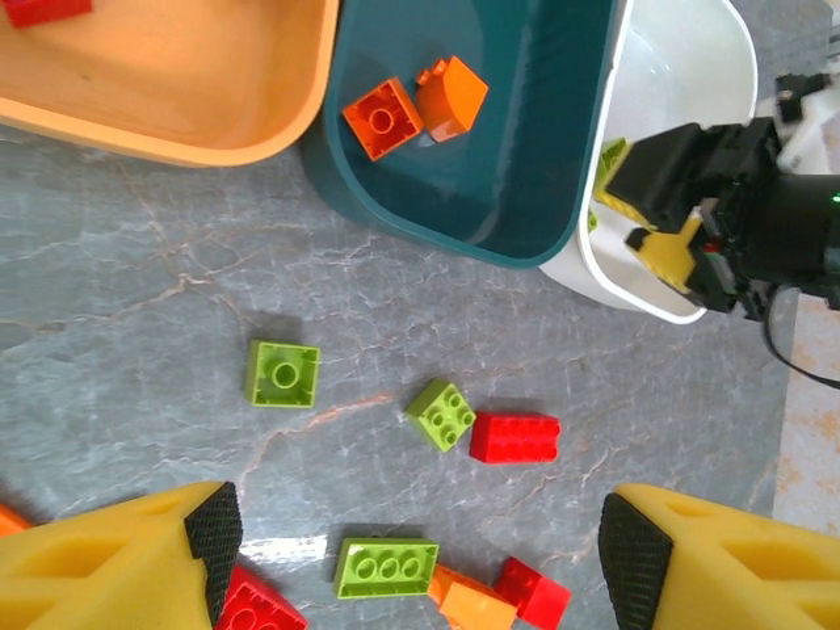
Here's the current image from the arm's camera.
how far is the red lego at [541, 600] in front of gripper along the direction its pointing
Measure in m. It's 0.163 meters.
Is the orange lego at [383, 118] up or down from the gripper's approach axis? Move the gripper up.
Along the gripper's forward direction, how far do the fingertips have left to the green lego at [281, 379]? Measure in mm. I'd say 153 millimeters.
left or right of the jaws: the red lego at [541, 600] That's right.
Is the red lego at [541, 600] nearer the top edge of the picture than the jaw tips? No.
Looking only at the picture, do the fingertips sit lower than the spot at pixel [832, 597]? No.
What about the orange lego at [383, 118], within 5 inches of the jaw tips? No.
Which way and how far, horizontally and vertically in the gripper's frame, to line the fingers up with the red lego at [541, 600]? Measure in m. Aligning the claw with the red lego at [541, 600] in the gripper's frame takes 0.084 meters to the right and 0.256 meters down.
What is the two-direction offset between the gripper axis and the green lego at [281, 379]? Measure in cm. The gripper should go 7.1 centimeters to the left and 7.2 centimeters down.
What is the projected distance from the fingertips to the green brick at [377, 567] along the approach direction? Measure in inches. Looks like 5.6 inches.
